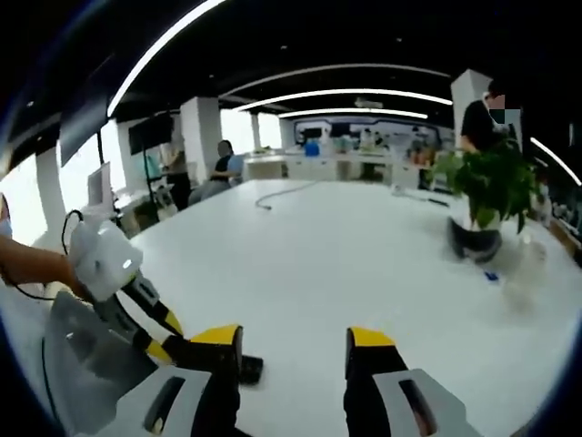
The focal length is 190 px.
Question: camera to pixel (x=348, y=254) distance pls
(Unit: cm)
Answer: Approx. 41.7 centimetres.

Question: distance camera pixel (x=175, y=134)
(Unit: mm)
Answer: Approx. 3469 millimetres.

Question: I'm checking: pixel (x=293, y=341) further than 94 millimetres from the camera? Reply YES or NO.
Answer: YES.

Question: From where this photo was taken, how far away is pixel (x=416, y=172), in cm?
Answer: Approx. 207.0 centimetres.

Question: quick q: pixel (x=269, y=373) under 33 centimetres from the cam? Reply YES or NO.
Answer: YES.

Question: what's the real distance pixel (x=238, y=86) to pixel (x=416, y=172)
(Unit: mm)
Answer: Approx. 3764 millimetres.

